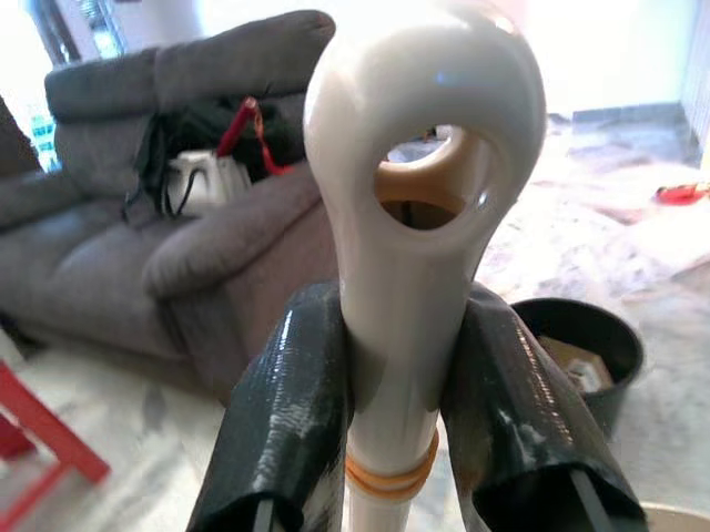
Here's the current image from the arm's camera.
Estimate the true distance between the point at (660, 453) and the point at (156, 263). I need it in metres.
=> 1.107m
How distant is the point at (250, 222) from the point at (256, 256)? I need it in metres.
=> 0.076m
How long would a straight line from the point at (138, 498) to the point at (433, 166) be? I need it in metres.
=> 1.239m
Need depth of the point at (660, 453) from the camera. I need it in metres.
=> 0.930m
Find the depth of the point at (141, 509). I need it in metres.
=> 1.019m
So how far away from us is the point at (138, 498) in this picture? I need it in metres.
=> 1.046m
